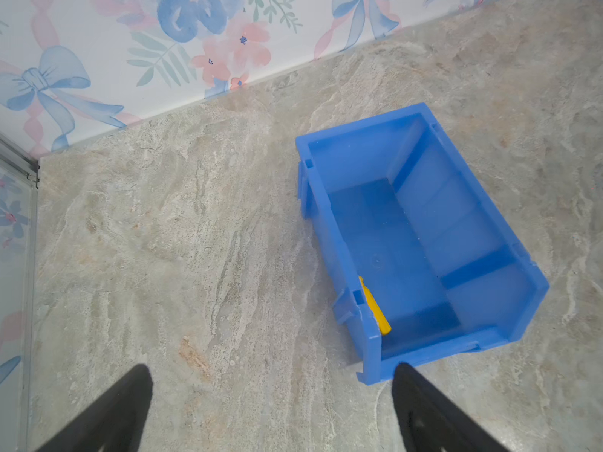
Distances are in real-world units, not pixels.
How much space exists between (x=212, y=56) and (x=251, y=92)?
0.084m

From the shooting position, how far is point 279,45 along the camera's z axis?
0.470 m

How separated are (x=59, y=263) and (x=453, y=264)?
0.518 m

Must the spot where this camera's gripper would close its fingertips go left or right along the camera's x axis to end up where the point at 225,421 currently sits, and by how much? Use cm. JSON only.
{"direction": "left", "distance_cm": 7.1}

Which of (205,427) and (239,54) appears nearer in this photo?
(205,427)

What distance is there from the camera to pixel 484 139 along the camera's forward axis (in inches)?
16.61

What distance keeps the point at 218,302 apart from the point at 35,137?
17.40 inches

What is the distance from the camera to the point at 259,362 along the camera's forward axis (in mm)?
288

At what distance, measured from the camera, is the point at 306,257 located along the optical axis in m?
0.339

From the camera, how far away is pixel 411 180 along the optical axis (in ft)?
1.131

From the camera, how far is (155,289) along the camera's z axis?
0.316 metres

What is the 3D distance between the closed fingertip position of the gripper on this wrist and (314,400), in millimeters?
223

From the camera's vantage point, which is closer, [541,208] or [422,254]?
[422,254]

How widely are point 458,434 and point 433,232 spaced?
11.33 inches

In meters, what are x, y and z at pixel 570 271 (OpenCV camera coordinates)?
(0.313, 0.050, 0.338)

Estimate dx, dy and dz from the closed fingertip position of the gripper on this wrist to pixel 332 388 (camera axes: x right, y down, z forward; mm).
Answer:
(44, 114, 189)

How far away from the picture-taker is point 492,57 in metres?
0.498

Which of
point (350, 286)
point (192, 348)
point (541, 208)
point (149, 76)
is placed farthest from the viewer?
point (149, 76)

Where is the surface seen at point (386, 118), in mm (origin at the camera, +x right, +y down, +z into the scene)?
(90, -109, 291)

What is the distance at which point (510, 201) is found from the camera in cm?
37.7

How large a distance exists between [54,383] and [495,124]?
2.281 ft

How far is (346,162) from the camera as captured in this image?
328mm

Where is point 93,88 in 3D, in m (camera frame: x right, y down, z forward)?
(-0.345, -0.212, 0.384)

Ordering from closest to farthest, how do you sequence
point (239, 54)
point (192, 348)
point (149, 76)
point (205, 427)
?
point (205, 427) < point (192, 348) < point (149, 76) < point (239, 54)

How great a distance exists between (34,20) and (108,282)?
338 mm

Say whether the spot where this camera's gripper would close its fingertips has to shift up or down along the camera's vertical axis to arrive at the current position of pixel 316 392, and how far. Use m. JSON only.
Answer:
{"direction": "down", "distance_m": 0.118}

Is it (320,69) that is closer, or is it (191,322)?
(191,322)
